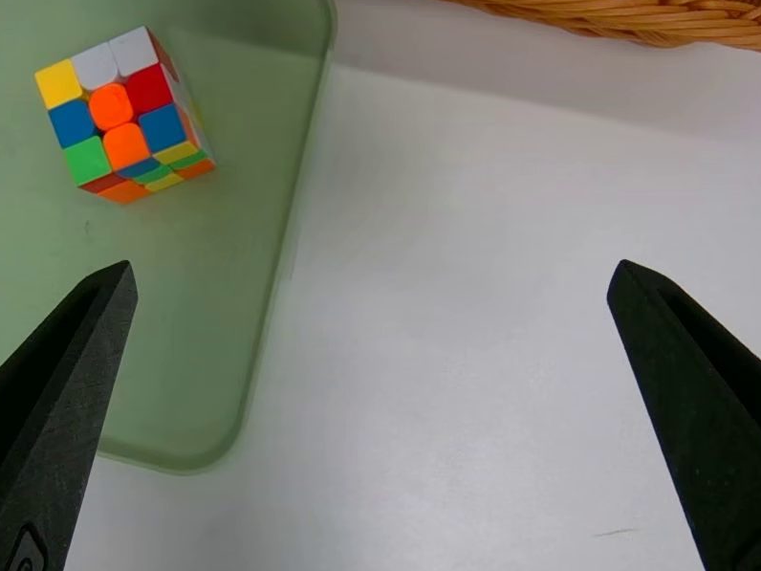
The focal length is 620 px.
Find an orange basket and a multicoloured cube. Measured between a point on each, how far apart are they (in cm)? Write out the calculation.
Orange basket: pixel (687, 4), depth ≈ 22.9 cm
Multicoloured cube: pixel (122, 114), depth ≈ 27.1 cm
Gap in the image plane ≈ 22.5 cm
Depth gap = 27.1 - 22.9 = 4.2 cm
Distance = √(gap in the image plane² + depth gap²) = √(22.5² + 4.2²) = 22.9 cm
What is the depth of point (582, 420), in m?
0.318
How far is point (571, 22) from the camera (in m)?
0.303
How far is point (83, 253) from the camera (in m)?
0.331
